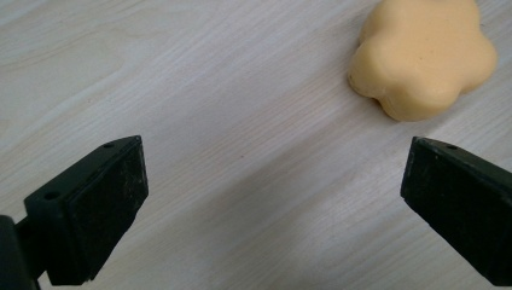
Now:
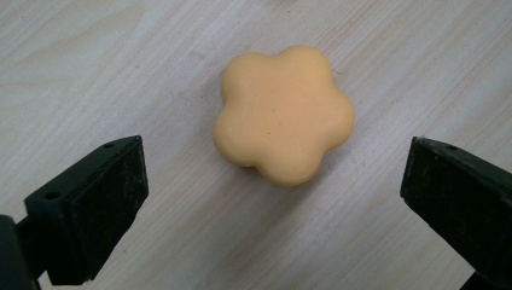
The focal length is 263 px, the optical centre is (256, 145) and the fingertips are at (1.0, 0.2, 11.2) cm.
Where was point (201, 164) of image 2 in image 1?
[324, 94]
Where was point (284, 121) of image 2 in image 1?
[435, 50]
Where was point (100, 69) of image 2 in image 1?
out of view
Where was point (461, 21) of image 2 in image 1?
out of view
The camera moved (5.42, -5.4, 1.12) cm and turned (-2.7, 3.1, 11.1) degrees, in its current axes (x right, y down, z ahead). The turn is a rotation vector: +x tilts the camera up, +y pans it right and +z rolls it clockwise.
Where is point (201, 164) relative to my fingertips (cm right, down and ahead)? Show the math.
Same point in image 1: (324, 94)
Lens distortion: small
With the camera's turn undone = (324, 94) rotated by (2.7, -3.1, -11.1) degrees = (298, 71)
Disparity in x = 298 - 201 = 97 px
Pixels from centre = 298 - 256 = 42 px
Depth = (focal length * move right - pixels from centre * move ahead) / disparity = (263 * 5.42 - 42 * 1.12) / 97 = (1425.46 - 47.04) / 97 = 1378.42 / 97 = 14.2 cm
Right of the camera = (x - centre x) * depth / focal length = (201 - 256) * 14.2 / 263 = -3.0 cm
Down from the camera = (y - centre y) * depth / focal length = (164 - 145) * 14.2 / 263 = 1.0 cm
From the fingertips = (right, down, depth) - fingertips = (-3.0, 1.0, 14.2) - (1.0, 0.2, 11.2) = (-4.0, 0.8, 3.0) cm
Would the fingertips close on that exact spot? no
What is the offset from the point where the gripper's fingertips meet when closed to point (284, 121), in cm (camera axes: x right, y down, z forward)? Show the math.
Same point in image 1: (435, 50)
Lens distortion: small
With the camera's turn undone = (435, 50) rotated by (2.7, -3.1, -11.1) degrees = (396, 8)
Disparity in y = 8 - 121 = -113 px
Pixels from centre = 8 - 145 = -137 px
Depth = (focal length * move down - pixels from centre * move ahead) / disparity = (263 * (-5.4) - (-137) * 1.12) / (-113) = (-1420.2 - (-153.44)) / (-113) = -1266.76 / (-113) = 11.2 cm
Right of the camera = (x - centre x) * depth / focal length = (284 - 256) * 11.2 / 263 = 1.2 cm
Down from the camera = (y - centre y) * depth / focal length = (121 - 145) * 11.2 / 263 = -1.0 cm
From the fingertips = (right, down, depth) - fingertips = (1.2, -1.0, 11.2) - (1.0, 0.2, 11.2) = (0.2, -1.2, 0.0) cm
Would the fingertips close on that exact spot? maybe
